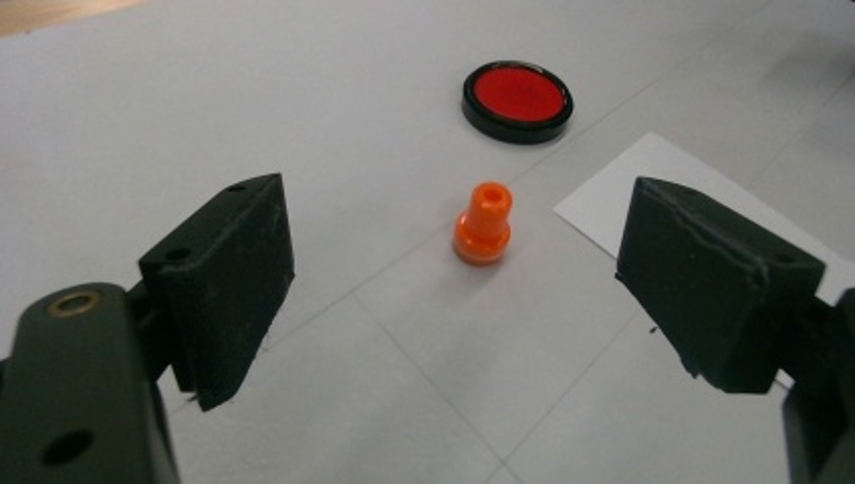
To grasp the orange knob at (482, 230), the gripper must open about 2.4 cm.
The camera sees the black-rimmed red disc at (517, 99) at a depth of 26.6 cm.
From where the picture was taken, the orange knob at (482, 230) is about 19.3 cm away.
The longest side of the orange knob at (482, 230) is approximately 3.8 cm.
